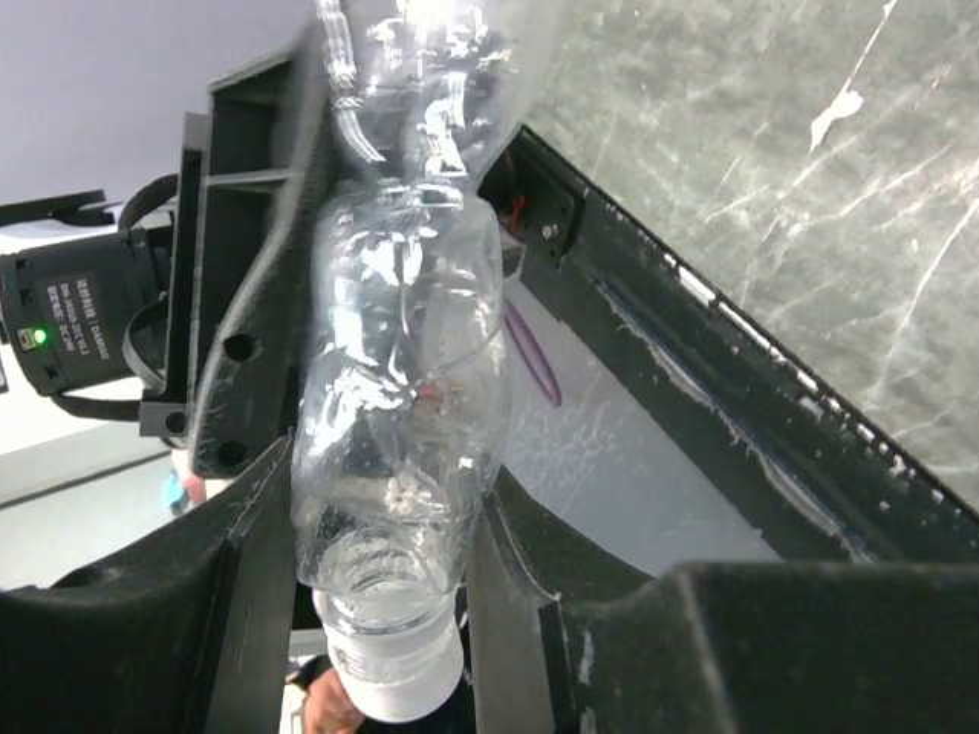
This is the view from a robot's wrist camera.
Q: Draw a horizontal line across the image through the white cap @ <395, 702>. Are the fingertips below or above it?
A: Above
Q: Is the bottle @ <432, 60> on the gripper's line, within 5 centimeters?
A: No
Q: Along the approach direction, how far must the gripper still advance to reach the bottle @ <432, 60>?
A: 1.0 inches
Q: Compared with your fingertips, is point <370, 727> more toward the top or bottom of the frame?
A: Bottom
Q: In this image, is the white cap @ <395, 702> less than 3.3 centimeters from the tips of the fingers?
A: No
